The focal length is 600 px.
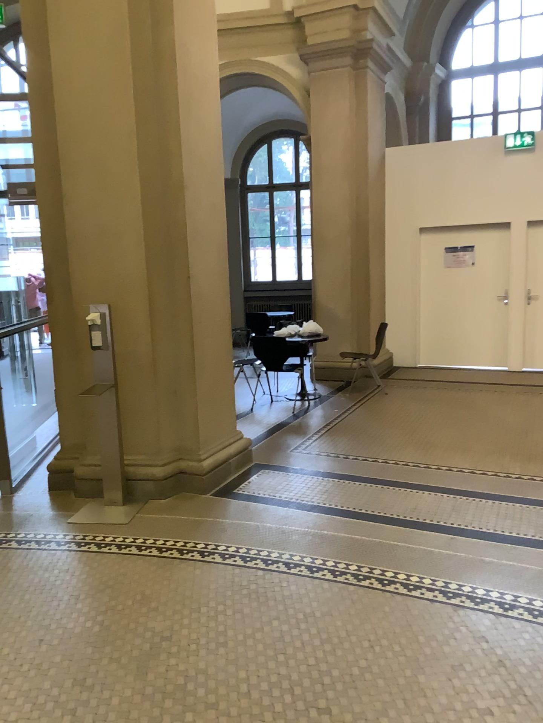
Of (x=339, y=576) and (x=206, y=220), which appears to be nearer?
(x=339, y=576)

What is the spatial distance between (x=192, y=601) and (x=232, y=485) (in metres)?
1.48

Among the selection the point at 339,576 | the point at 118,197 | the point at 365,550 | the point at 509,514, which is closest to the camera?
the point at 339,576

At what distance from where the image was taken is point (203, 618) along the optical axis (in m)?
2.68

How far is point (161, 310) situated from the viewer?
4.09 m

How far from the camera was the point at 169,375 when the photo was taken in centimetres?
413

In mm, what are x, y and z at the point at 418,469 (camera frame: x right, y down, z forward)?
(1075, 808, 4438)

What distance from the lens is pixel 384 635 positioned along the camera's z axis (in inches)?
98.8

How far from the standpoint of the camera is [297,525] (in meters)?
3.60

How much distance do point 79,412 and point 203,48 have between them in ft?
8.78

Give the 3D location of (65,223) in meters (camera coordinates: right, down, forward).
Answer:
(-1.38, -0.91, 4.01)

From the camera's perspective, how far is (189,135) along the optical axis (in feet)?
13.3

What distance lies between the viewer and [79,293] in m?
4.07

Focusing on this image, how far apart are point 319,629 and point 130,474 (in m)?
2.00

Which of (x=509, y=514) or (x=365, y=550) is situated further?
(x=509, y=514)

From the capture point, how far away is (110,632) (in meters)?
2.60

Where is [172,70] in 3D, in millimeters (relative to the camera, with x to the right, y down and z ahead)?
(-656, -1896, 3949)

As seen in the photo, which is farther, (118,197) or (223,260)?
(223,260)

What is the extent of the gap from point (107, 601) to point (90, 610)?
0.09 meters

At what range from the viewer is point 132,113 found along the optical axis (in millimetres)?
3861

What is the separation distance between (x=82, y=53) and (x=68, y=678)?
352 centimetres

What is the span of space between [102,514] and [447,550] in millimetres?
2112

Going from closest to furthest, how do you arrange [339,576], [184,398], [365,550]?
[339,576] < [365,550] < [184,398]
